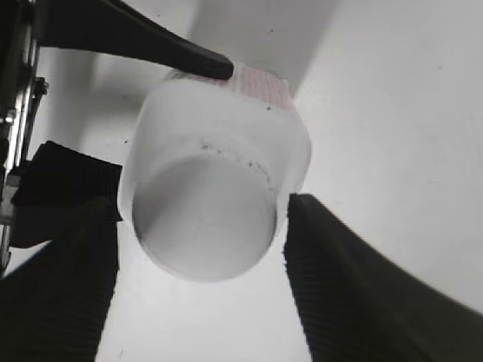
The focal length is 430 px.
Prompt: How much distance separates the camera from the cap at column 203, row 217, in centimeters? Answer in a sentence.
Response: Seen from the camera, the cap at column 203, row 217 lies at a depth of 10.9 centimeters.

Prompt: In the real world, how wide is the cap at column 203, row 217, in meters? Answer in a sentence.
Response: Width-wise, the cap at column 203, row 217 comes in at 0.038 meters.

